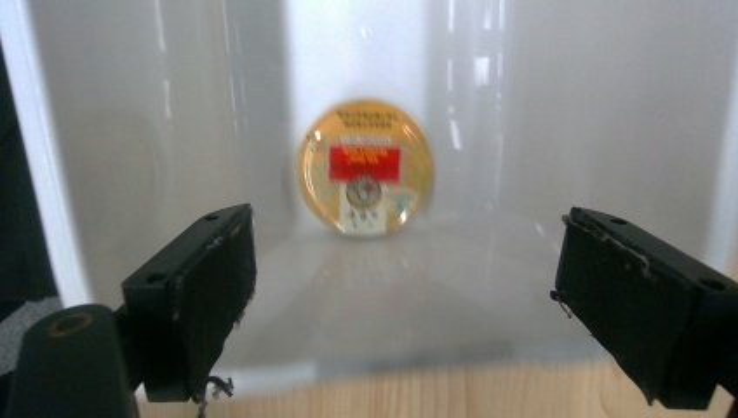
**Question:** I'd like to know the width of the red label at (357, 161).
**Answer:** 1.6 cm

